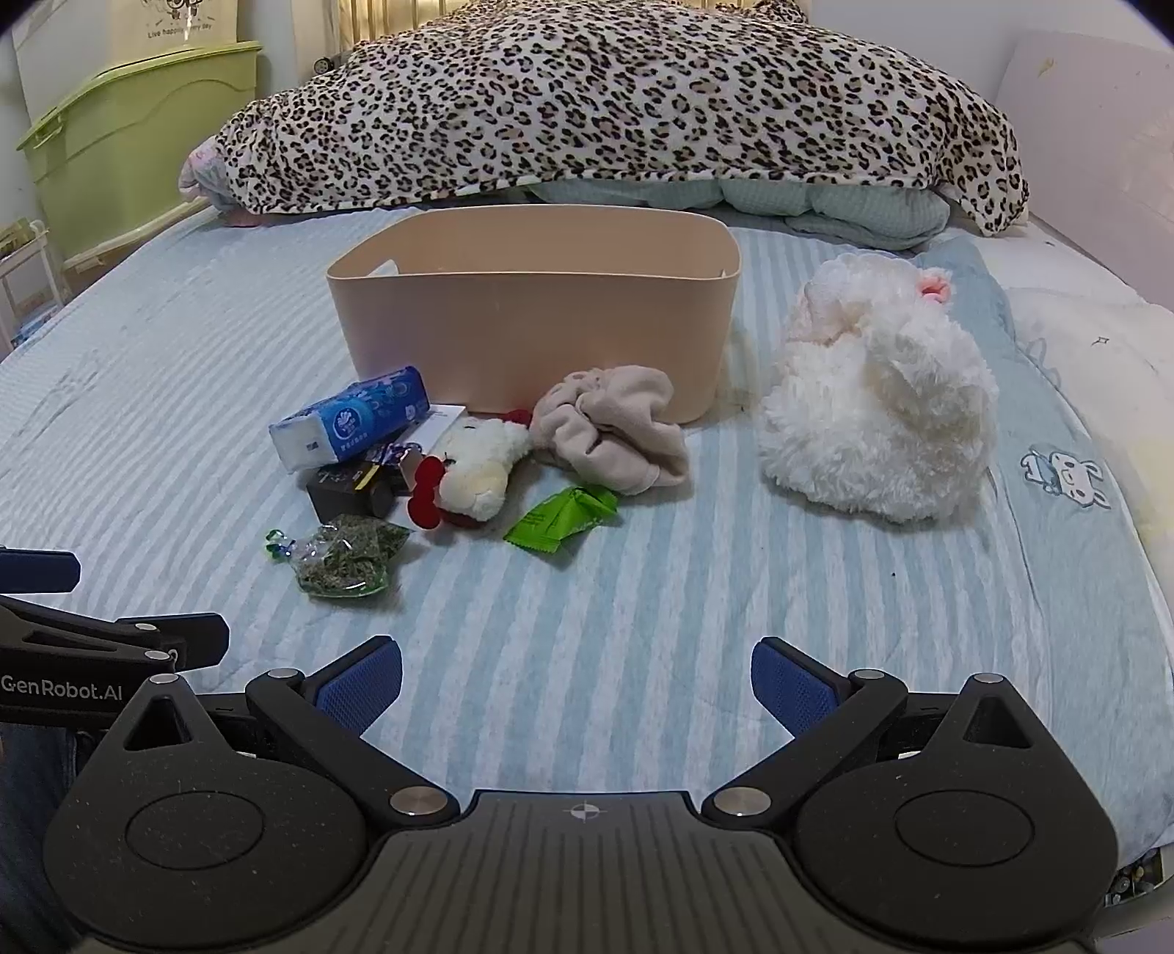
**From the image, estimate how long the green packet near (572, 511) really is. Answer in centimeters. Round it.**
6 centimeters.

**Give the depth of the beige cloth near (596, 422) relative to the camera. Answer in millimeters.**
309 millimeters.

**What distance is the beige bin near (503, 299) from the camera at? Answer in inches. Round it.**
12 inches.

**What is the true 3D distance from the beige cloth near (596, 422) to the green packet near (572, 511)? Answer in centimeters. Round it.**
5 centimeters.

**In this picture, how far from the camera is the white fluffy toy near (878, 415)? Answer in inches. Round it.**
11 inches.

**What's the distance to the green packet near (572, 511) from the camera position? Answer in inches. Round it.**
12 inches.

